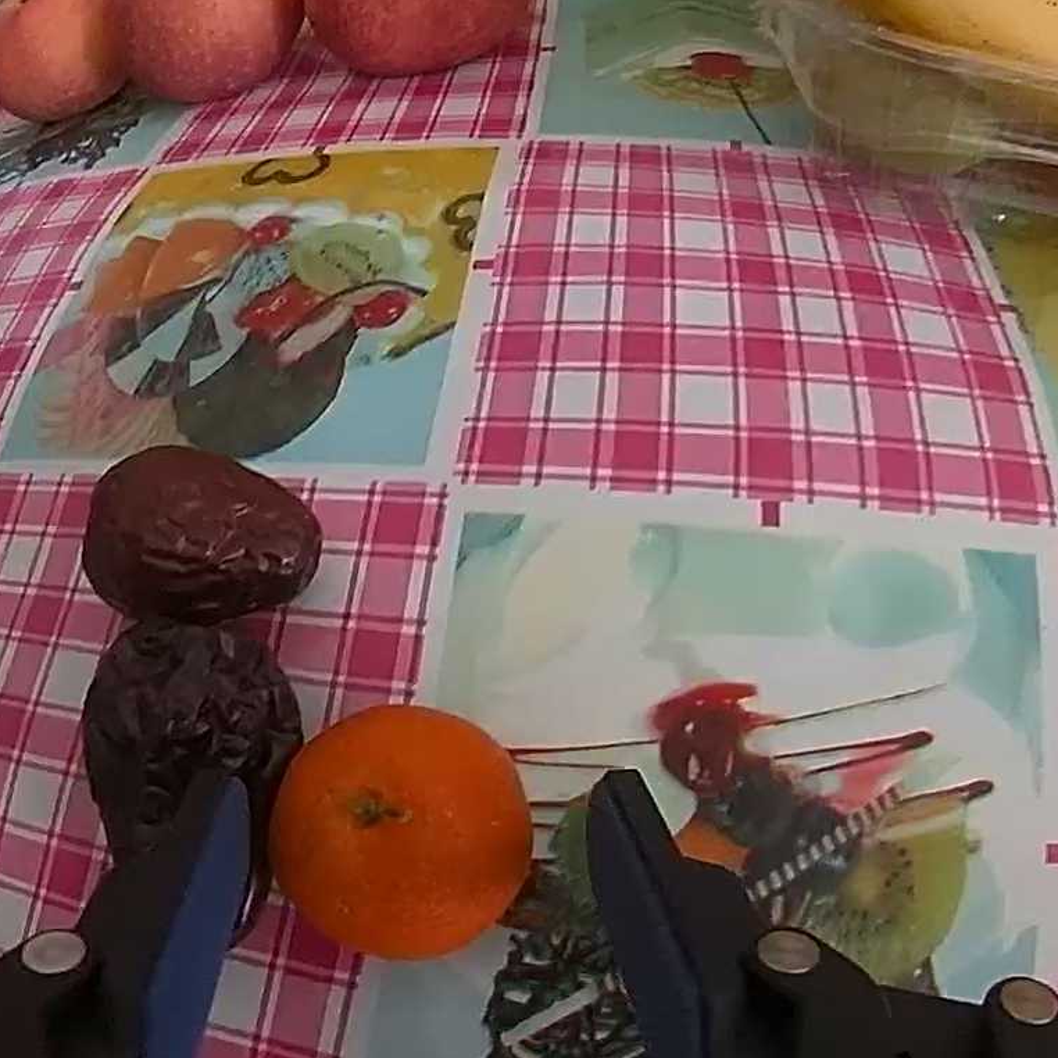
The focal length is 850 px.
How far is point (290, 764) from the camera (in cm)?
12.5
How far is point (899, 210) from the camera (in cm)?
18.2
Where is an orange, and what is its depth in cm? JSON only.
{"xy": [401, 811], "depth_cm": 11.3}
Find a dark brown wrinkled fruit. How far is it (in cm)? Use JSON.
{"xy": [193, 536], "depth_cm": 14.5}
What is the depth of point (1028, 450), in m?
0.141
